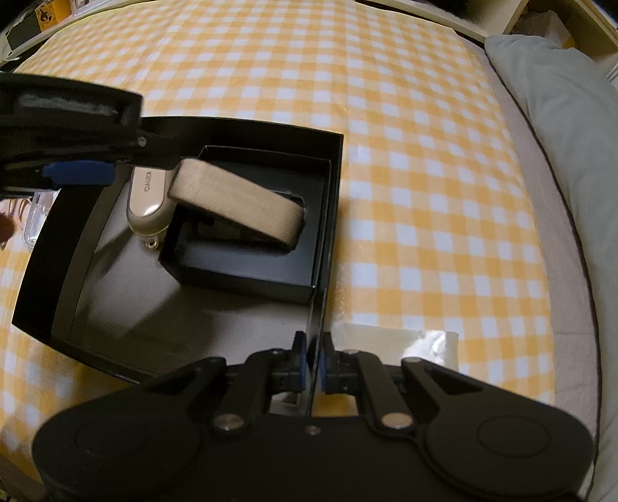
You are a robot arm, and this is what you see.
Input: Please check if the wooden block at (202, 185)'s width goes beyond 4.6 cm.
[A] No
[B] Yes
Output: [A]
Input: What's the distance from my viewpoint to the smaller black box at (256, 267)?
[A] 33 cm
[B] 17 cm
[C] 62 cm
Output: [B]
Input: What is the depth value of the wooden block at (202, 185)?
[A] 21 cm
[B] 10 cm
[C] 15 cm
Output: [C]
